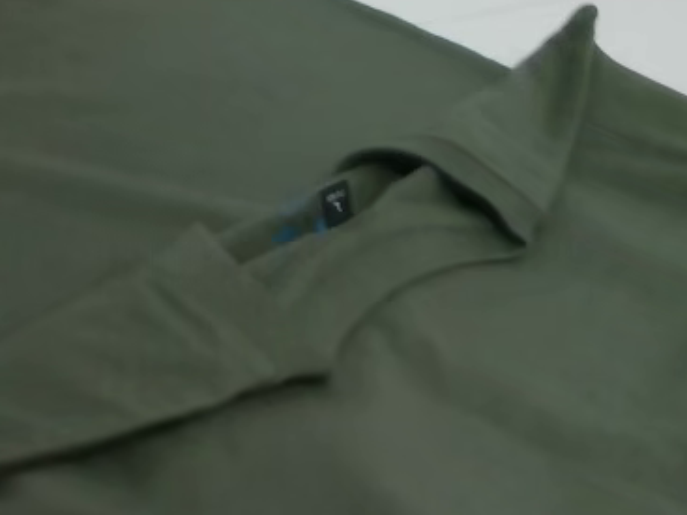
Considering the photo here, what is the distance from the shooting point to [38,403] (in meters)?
0.30

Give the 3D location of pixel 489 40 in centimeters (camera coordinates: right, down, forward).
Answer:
(8.1, -12.0, 64.7)

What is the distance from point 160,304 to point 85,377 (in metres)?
0.04

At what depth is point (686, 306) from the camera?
0.44m

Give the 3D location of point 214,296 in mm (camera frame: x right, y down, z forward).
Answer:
(-41, 13, 364)

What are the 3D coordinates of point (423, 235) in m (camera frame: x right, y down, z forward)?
(0.030, -0.008, 0.432)

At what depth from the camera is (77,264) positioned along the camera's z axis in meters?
0.36

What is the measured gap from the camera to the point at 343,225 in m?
0.42

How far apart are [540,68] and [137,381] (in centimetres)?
33.4

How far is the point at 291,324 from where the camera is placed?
14.25 inches

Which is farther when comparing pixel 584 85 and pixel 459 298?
pixel 584 85

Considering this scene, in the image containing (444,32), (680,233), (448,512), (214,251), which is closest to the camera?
(448,512)

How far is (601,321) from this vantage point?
41.5 cm

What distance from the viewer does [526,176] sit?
1.607ft

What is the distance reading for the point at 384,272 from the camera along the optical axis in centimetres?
40.4

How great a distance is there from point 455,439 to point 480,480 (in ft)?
0.06

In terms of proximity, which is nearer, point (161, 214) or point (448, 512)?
point (448, 512)

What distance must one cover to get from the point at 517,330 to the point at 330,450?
4.34 inches

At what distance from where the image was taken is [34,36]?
49.5 cm

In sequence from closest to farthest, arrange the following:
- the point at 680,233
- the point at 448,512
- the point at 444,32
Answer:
the point at 448,512
the point at 680,233
the point at 444,32

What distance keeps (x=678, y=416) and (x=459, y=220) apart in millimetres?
118

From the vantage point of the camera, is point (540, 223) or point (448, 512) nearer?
point (448, 512)

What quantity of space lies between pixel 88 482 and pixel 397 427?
0.10 m
